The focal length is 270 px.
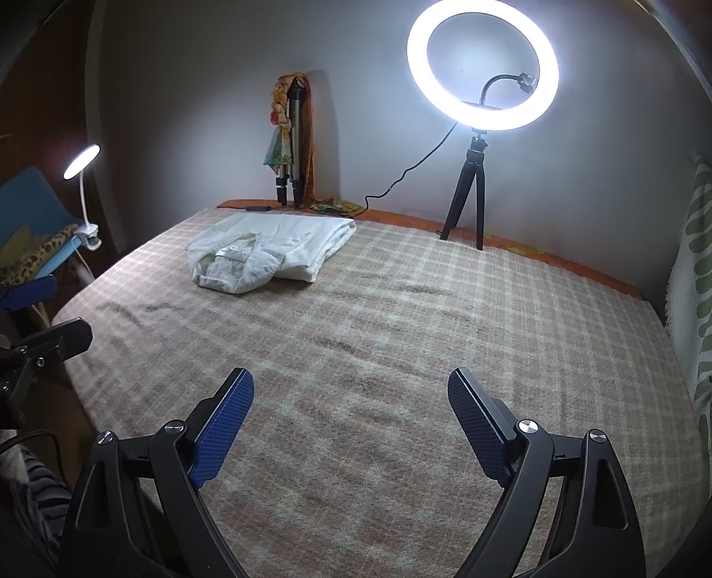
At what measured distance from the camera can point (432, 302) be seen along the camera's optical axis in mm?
350

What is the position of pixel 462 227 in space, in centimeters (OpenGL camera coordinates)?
(24.5, 14.8, -55.2)

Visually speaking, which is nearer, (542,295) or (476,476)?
(476,476)

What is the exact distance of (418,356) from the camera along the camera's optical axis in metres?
0.28

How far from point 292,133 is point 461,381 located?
2.003 ft

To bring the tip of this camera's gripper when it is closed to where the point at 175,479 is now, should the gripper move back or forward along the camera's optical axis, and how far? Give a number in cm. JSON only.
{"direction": "back", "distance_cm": 8.3}

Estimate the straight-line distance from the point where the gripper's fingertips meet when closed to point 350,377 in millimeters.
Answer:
139

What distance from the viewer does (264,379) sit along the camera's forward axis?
258 millimetres

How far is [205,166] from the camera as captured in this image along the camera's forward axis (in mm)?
737

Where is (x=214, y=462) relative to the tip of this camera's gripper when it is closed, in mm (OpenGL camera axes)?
(-44, -17, 61)

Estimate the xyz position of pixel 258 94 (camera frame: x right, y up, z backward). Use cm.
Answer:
(-23.6, 51.4, -53.9)

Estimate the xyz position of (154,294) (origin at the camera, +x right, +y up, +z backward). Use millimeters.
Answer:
(-323, 2, -371)

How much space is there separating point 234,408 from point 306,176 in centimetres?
60.1

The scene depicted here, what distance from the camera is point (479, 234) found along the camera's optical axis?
465 millimetres

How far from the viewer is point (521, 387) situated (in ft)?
0.77

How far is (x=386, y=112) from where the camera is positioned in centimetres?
47.7

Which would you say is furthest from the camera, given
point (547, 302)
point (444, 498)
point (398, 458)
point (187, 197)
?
point (187, 197)

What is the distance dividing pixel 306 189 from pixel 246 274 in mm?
353

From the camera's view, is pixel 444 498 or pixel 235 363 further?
pixel 235 363

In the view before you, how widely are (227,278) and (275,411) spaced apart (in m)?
0.21

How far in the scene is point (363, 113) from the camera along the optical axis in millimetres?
496

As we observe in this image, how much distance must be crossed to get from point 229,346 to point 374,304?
18.4 centimetres

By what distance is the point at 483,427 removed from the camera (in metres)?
0.07

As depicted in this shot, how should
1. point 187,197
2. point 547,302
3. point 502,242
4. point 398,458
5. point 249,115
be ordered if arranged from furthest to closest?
point 187,197
point 249,115
point 502,242
point 547,302
point 398,458

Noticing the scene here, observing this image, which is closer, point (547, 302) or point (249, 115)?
point (547, 302)

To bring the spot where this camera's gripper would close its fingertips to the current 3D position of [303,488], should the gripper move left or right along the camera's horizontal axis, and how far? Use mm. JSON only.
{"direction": "left", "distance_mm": 38}

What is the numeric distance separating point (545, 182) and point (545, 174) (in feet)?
0.06
